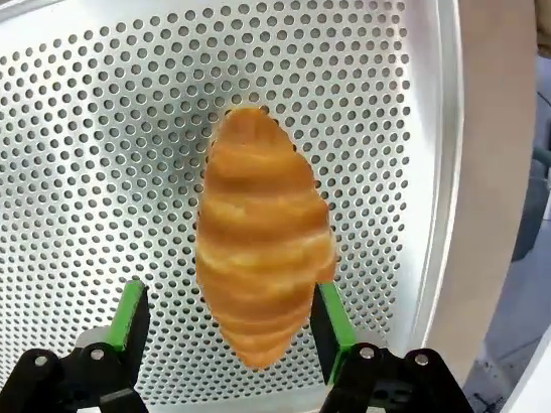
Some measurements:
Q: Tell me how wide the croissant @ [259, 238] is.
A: 6.3 cm or so.
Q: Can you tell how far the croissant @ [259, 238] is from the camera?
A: 14.9 cm, roughly.
